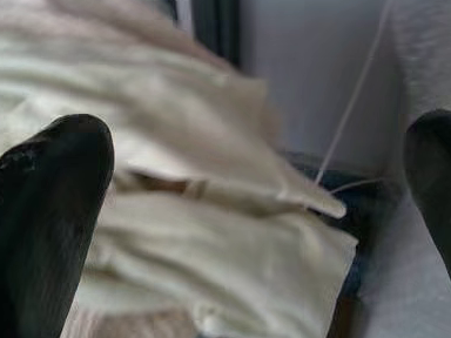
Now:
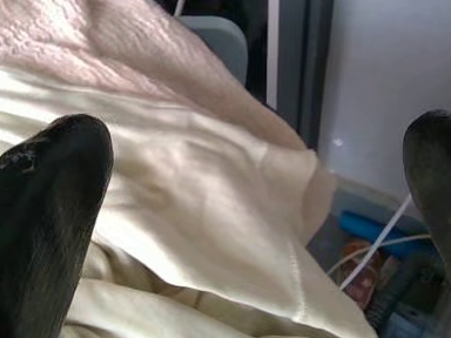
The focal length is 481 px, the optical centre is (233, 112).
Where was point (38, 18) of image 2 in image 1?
out of view
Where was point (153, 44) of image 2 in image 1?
[109, 3]
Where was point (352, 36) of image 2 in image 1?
[259, 12]
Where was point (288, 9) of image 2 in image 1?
out of view
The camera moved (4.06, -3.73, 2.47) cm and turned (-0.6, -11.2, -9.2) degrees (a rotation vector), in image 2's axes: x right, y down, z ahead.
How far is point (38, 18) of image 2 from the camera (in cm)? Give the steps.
In image 1: out of view, so can't triangulate
Depth by eye: about 26.8 cm
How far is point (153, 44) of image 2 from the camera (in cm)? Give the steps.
In image 1: (109, 3)
Lens distortion: small
Corrected for the turn = (109, 3) rotated by (0.6, 11.2, 9.2) degrees = (224, -10)
Shift in x = 224 - 153 = 71 px
Pixels from centre = 224 - 233 = -9 px
Depth = (focal length * move right - pixels from centre * move ahead) / shift = (481 * 4.06 - (-9) * 2.47) / 71 = (1952.86 - (-22.23)) / 71 = 1975.09 / 71 = 27.8 cm
